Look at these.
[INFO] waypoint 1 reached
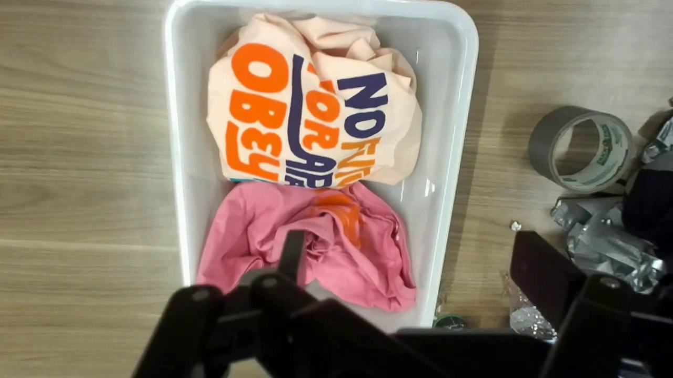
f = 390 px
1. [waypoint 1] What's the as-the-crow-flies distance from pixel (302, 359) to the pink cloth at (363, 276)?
0.388 metres.
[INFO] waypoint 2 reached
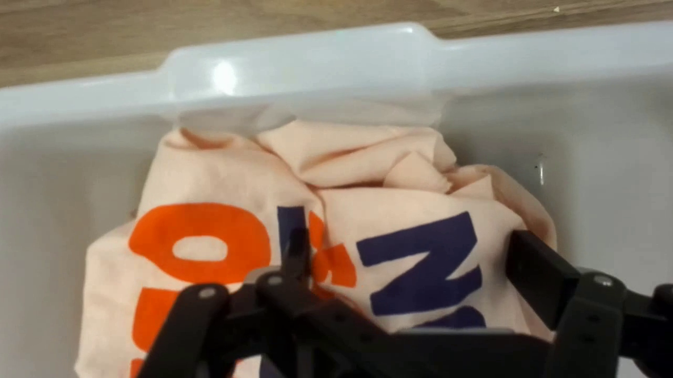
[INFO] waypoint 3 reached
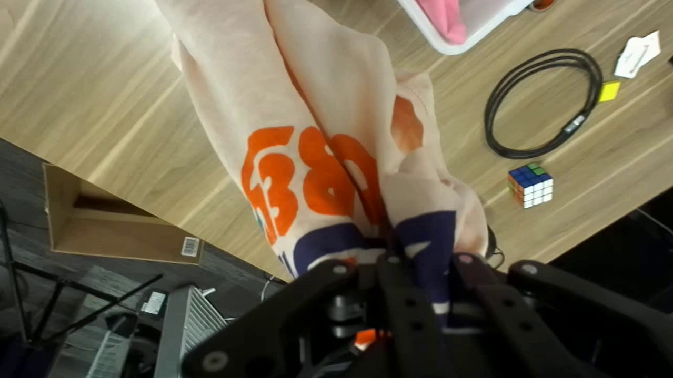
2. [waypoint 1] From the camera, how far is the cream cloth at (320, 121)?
0.360 metres.
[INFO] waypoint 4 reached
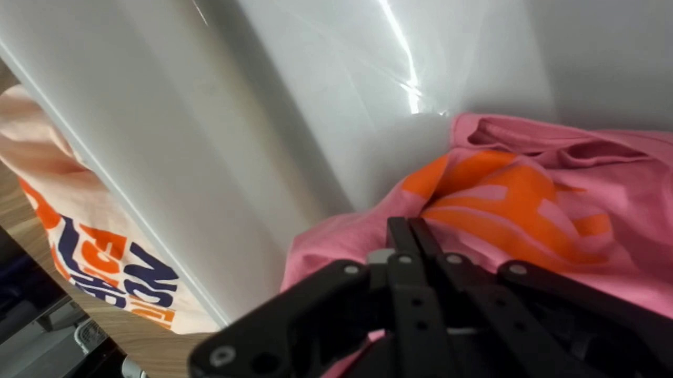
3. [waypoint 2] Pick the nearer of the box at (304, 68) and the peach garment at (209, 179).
The box.
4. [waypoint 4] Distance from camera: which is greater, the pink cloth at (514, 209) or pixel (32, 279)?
Pixel (32, 279).
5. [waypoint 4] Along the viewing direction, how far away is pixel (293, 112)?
0.244 metres.
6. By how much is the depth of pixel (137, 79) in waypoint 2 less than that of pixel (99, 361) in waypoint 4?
1.917 metres.
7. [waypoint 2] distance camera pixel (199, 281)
0.156 metres.
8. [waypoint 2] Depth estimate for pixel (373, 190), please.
0.142 metres.
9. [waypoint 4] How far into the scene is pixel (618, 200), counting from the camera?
0.182 metres.
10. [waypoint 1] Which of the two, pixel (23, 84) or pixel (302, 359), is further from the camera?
Pixel (23, 84).
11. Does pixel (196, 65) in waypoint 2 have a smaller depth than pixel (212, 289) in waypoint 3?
Yes.
